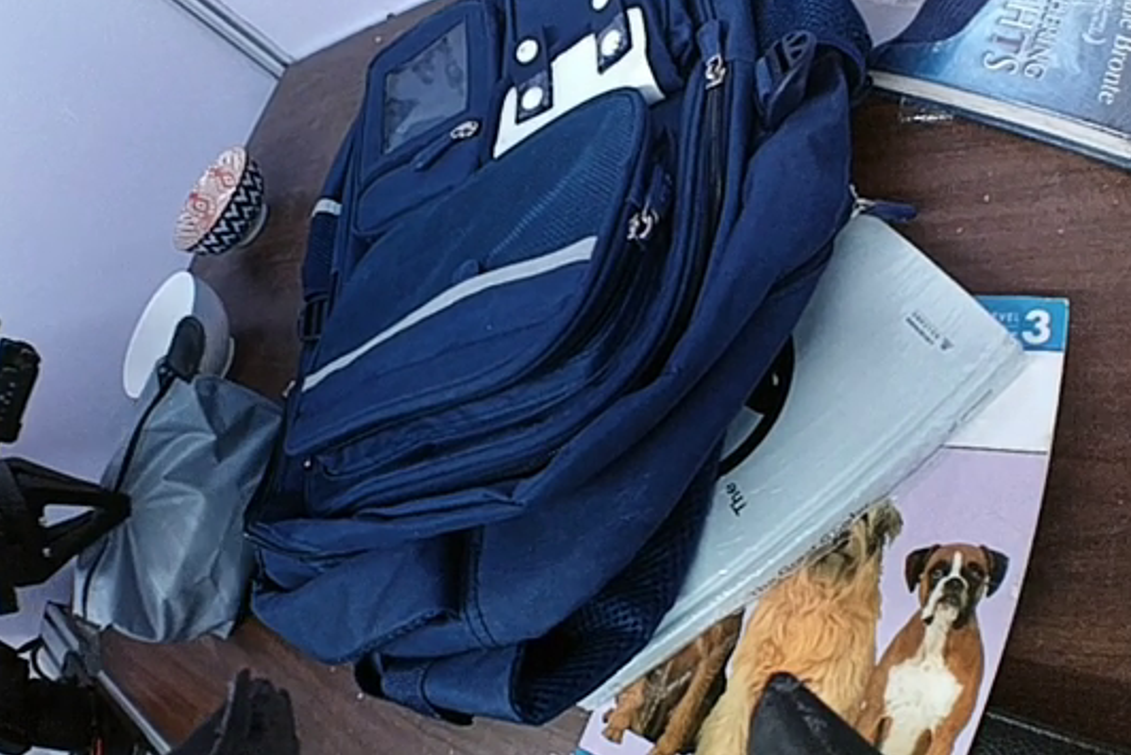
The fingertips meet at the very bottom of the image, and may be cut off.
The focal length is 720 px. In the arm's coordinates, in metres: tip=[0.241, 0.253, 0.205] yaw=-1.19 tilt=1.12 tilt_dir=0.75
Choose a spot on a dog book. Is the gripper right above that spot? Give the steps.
Dog book: pixel (893, 615)
Going straight down, the gripper lands at: (830, 712)
Offset right in the picture ≈ 0.033 m
Offset up in the picture ≈ 0.028 m
Picture right, in the arm's axes = (cos(yaw), sin(yaw)) = (cos(-1.19), sin(-1.19)) = (0.372, -0.928)
Picture up, in the arm's axes = (-sin(yaw), cos(yaw)) = (0.928, 0.372)
Move = offset right × picture right + offset up × picture up = 0.033 × (0.372, -0.928) + 0.028 × (0.928, 0.372) = (0.038, -0.020) m
Goal = tip + move = (0.241, 0.253) + (0.038, -0.020) = (0.279, 0.233) m
Length of the move = √(0.038² + (-0.020)²) = 0.043 m
Lined up (within 0.02 m)? 0.043 ≥ 0.02, so no
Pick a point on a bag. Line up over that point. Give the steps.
Bag: pixel (587, 198)
Going straight down, the gripper lands at: (830, 712)
Offset right in the picture ≈ -0.026 m
Offset up in the picture ≈ 0.180 m
Picture right, in the arm's axes = (cos(yaw), sin(yaw)) = (cos(-1.19), sin(-1.19)) = (0.372, -0.928)
Picture up, in the arm's axes = (-sin(yaw), cos(yaw)) = (0.928, 0.372)
Move = offset right × picture right + offset up × picture up = -0.026 × (0.372, -0.928) + 0.180 × (0.928, 0.372) = (0.157, 0.091) m
Goal = tip + move = (0.241, 0.253) + (0.157, 0.091) = (0.398, 0.344) m
Length of the move = √(0.157² + 0.091²) = 0.181 m
Lined up before moving (within 0.02 m)? 0.181 ≥ 0.02, so no
